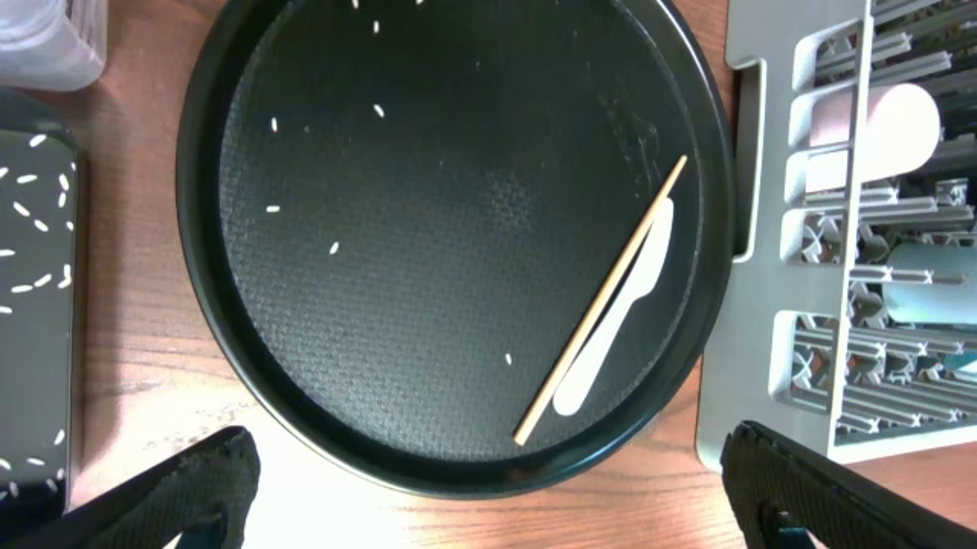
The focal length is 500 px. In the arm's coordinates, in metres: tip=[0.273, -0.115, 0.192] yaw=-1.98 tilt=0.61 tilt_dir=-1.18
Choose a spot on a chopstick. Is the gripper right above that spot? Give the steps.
Chopstick: at (599, 305)
Going straight down, the gripper lands at: (333, 324)
Offset right in the picture ≈ 0.175 m
Offset up in the picture ≈ 0.004 m
Picture right, in the arm's axes = (cos(yaw), sin(yaw)) = (cos(-1.98), sin(-1.98)) = (-0.398, -0.917)
Picture up, in the arm's axes = (-sin(yaw), cos(yaw)) = (0.917, -0.398)
Move = offset right × picture right + offset up × picture up = 0.175 × (-0.398, -0.917) + 0.004 × (0.917, -0.398) = (-0.066, -0.162) m
New position = tip + move = (0.273, -0.115) + (-0.066, -0.162) = (0.207, -0.277) m
Length of the move = √((-0.066)² + (-0.162)²) = 0.175 m
Lined up (within 0.02 m)? 0.175 ≥ 0.02, so no
